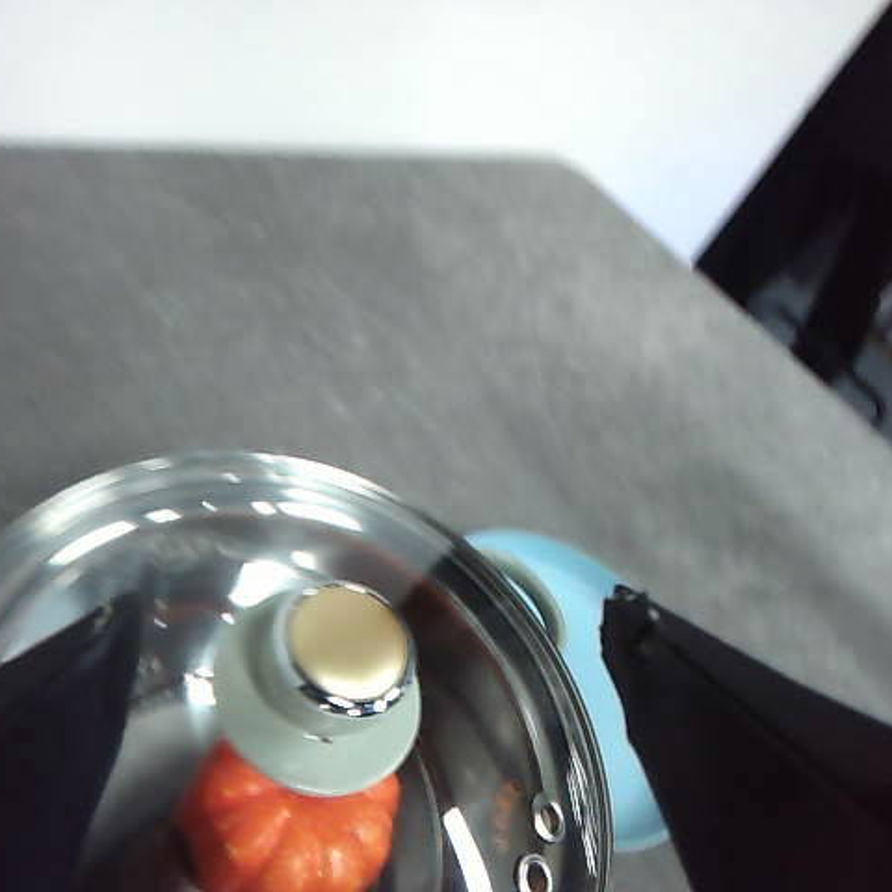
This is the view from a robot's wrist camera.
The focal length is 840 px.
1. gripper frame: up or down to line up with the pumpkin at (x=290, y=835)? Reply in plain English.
For pointing at the pumpkin at (x=290, y=835), the required vertical shift in the gripper's frame is down.
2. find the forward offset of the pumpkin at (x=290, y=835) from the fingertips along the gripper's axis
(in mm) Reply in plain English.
Only counting the approach direction, the pumpkin at (x=290, y=835) is forward of the fingertip plane by 104 millimeters.
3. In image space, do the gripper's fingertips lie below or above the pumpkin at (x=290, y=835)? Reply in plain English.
In the photo, the gripper's fingertips are above the pumpkin at (x=290, y=835).
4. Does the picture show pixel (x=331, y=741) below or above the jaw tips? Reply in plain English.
In the picture, pixel (x=331, y=741) is below the jaw tips.
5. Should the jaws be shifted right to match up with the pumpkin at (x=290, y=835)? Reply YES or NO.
NO
